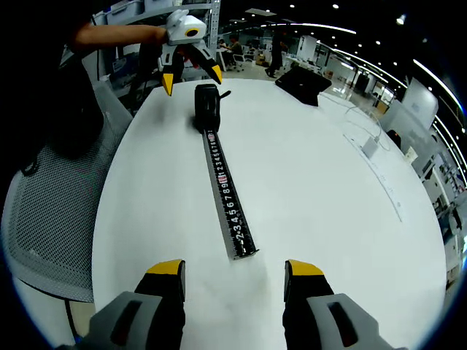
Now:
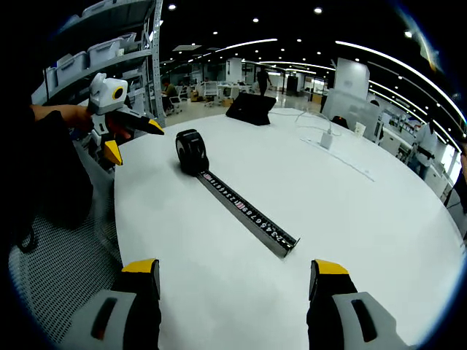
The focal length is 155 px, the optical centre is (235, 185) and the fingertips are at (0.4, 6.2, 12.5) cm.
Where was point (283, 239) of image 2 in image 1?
[243, 239]
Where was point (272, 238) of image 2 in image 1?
[231, 232]
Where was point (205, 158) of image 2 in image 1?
[217, 117]
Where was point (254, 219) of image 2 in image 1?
[227, 200]
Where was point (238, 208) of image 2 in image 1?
[219, 181]
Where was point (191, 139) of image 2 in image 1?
[206, 94]
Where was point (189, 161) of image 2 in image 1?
[199, 116]
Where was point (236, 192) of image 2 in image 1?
[227, 163]
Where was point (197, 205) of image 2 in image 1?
[185, 164]
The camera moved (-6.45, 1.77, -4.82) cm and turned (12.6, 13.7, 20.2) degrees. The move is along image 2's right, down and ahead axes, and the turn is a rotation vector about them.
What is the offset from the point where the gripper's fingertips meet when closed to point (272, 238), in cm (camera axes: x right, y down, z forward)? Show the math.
Match in image 1: (231, 232)
Lens distortion: small
Without the rotation = (231, 232) rotated by (-12.6, -13.7, -20.2) degrees = (217, 279)
Parallax in x = 217 - 272 = -55 px
Pixels from centre = 217 - 235 = -18 px
Depth = (focal length * move right - pixels from centre * move ahead) / parallax = (155 * (-6.45) - (-18) * (-4.82)) / (-55) = (-999.75 - 86.76) / (-55) = -1086.51 / (-55) = 19.8 cm
Right of the camera: about 5.0 cm
Down from the camera: about 7.3 cm
From the fingertips = (right, down, depth) - fingertips = (5.0, 7.3, 19.8) - (0.4, 6.2, 12.5) = (4.6, 1.1, 7.3) cm
Would the fingertips close on that exact spot? no
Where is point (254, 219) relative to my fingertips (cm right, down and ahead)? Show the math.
Match in image 1: (227, 200)
Lens distortion: small
Without the rotation = (227, 200) rotated by (-12.6, -13.7, -20.2) degrees = (201, 245)
Parallax in x = 201 - 254 = -53 px
Pixels from centre = 201 - 235 = -34 px
Depth = (focal length * move right - pixels from centre * move ahead) / parallax = (155 * (-6.45) - (-34) * (-4.82)) / (-53) = (-999.75 - 163.88) / (-53) = -1163.63 / (-53) = 22.0 cm
Right of the camera = (x - centre x) * depth / focal length = (254 - 235) * 22.0 / 155 = 2.7 cm
Down from the camera = (y - centre y) * depth / focal length = (219 - 185) * 22.0 / 155 = 4.8 cm
From the fingertips = (right, down, depth) - fingertips = (2.7, 4.8, 22.0) - (0.4, 6.2, 12.5) = (2.3, -1.4, 9.5) cm
Would the fingertips close on that exact spot? no
